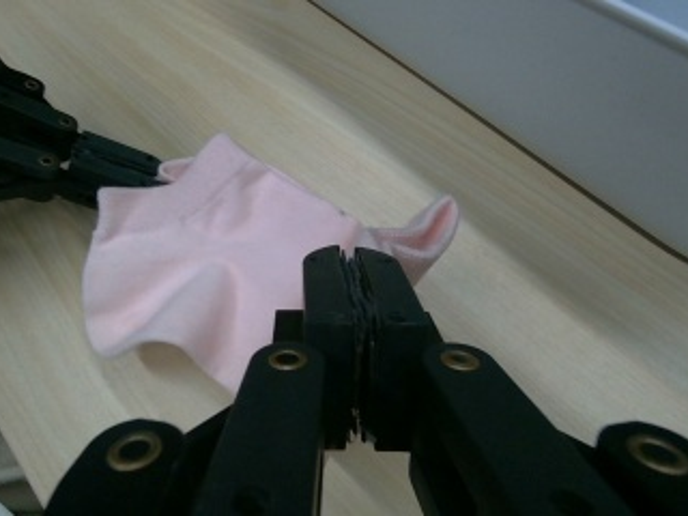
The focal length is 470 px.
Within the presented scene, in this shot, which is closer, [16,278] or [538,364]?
[538,364]

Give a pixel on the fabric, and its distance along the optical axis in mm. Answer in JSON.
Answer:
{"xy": [207, 259], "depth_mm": 177}

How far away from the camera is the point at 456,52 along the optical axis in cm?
19.4

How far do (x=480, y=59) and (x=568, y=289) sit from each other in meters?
0.095

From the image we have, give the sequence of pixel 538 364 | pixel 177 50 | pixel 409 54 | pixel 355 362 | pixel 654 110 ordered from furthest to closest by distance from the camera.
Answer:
1. pixel 177 50
2. pixel 409 54
3. pixel 538 364
4. pixel 654 110
5. pixel 355 362

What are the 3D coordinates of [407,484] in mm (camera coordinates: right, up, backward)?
(21, -76, -158)

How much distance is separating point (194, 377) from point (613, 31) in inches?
6.99

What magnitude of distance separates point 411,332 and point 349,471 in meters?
0.108

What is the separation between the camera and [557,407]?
0.543 ft

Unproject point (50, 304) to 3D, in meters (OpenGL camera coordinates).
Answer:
(-0.130, -0.020, -0.196)

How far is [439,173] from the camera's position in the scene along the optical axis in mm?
208

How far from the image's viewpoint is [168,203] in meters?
0.181

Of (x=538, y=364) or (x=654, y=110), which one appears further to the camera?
(x=538, y=364)

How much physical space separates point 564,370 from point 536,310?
23mm

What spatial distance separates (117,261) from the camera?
0.171m

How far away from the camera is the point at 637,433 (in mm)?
59

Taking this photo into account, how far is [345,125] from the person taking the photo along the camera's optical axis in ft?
0.733

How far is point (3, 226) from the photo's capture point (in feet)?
0.704
